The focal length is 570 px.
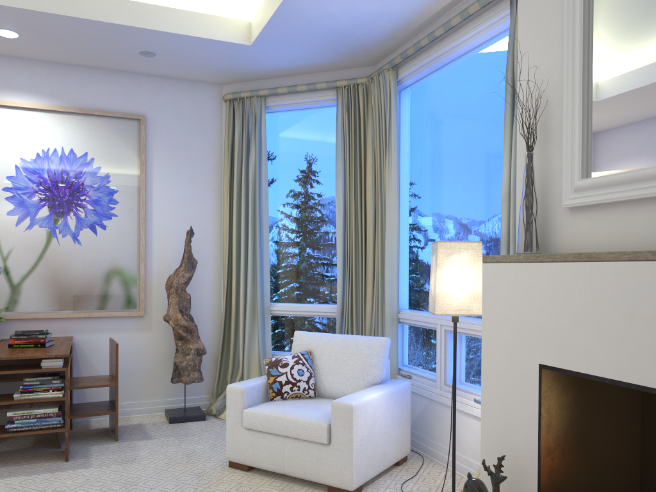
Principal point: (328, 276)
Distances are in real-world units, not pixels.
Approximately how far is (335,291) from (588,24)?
2656 millimetres

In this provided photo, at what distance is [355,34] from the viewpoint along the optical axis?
3.43 metres

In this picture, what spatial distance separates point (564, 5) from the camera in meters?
1.82

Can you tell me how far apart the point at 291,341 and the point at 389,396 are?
1.37 metres

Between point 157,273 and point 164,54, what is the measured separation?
1.53 m

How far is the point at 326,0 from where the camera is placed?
118 inches

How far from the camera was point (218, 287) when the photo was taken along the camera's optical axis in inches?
172

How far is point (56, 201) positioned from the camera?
3.93 metres

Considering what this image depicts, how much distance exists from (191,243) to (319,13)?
76.4 inches

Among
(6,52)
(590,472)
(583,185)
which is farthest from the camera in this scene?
(6,52)

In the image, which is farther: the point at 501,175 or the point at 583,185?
the point at 501,175

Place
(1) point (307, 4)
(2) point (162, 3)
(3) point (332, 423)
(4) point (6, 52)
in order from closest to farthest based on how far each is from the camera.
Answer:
(3) point (332, 423), (1) point (307, 4), (2) point (162, 3), (4) point (6, 52)

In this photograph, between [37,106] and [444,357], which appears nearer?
[444,357]

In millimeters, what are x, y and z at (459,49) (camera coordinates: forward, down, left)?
(3083, -1233, -715)

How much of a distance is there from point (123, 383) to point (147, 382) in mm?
169

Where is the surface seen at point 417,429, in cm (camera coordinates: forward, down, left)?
(342, 92, -54)

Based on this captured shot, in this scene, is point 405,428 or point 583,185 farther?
point 405,428

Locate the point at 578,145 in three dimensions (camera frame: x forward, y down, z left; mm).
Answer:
(1756, -407, -774)

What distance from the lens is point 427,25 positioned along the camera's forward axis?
3.30 meters

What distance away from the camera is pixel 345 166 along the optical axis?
13.1 feet

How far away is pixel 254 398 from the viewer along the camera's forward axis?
3.08 m

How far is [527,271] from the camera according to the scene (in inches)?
73.6

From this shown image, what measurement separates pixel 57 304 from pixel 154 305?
25.3 inches
